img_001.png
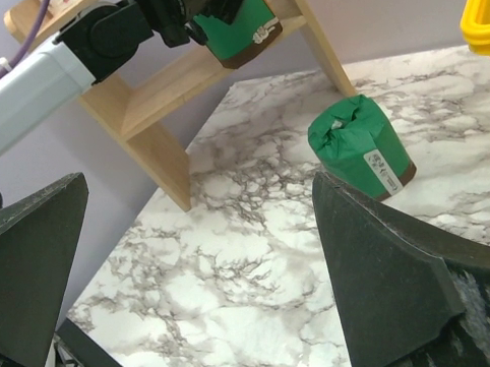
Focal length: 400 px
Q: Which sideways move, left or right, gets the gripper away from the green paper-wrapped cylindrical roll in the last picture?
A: Left.
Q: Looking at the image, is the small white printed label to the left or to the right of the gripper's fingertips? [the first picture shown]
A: Right.
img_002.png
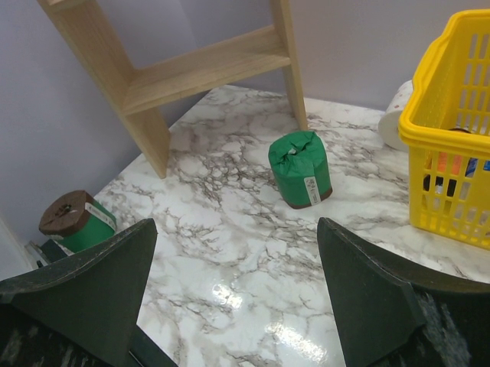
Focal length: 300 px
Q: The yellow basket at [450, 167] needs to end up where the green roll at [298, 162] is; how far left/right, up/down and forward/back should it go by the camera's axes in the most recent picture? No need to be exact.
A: 16 cm to the left, 2 cm up and 16 cm forward.
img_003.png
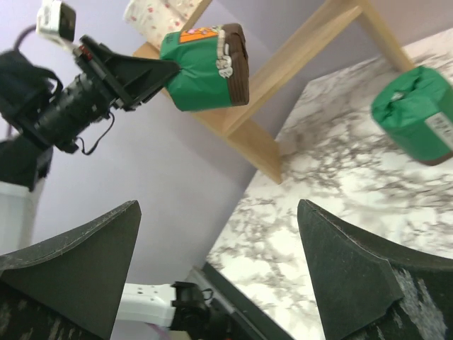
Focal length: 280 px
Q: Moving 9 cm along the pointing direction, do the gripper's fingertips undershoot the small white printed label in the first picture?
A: Yes.
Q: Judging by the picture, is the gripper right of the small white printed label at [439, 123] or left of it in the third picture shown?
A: Left.
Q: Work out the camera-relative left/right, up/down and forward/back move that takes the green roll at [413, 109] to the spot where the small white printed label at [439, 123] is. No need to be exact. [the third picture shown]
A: 3 cm to the right, 2 cm down and 1 cm back.
